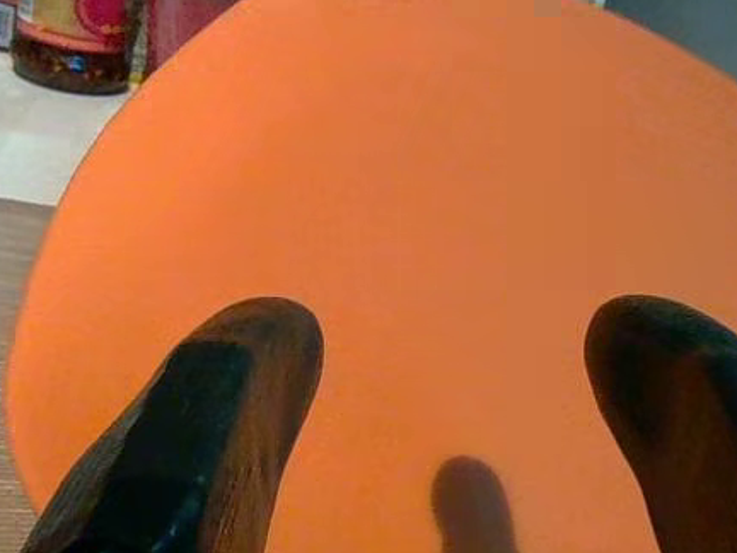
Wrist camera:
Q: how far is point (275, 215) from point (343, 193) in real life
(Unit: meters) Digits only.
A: 0.019
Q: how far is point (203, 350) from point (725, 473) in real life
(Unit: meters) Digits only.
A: 0.056
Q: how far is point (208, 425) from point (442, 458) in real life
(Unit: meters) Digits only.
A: 0.074
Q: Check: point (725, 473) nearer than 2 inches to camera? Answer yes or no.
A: no
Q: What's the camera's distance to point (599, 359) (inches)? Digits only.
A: 3.9
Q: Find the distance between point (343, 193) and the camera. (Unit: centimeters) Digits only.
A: 18.1
